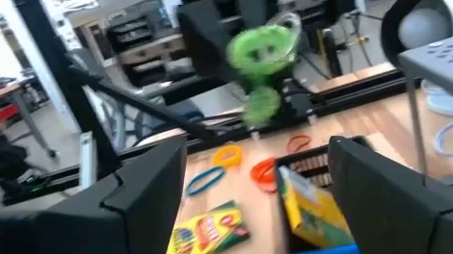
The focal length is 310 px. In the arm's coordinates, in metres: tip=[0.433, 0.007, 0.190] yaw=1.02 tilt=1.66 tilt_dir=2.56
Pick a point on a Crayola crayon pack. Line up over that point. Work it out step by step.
Crayola crayon pack: at (204, 236)
Going straight down, the gripper lands: below the image
Offset right in the image ≈ -0.106 m
Offset up in the image ≈ 0.212 m
Image right, in the arm's axes = (cos(yaw), sin(yaw)) = (cos(1.02), sin(1.02)) = (0.523, 0.852)
Image up, in the arm's axes = (-sin(yaw), cos(yaw)) = (-0.852, 0.523)
Move = offset right × image right + offset up × image up = -0.106 × (0.523, 0.852) + 0.212 × (-0.852, 0.523) = (-0.236, 0.021) m
New position = tip + move = (0.433, 0.007) + (-0.236, 0.021) = (0.197, 0.028) m
Length of the move = √((-0.236)² + 0.021²) = 0.237 m
Lined up before the move (within 0.02 m)? 0.237 ≥ 0.02, so no
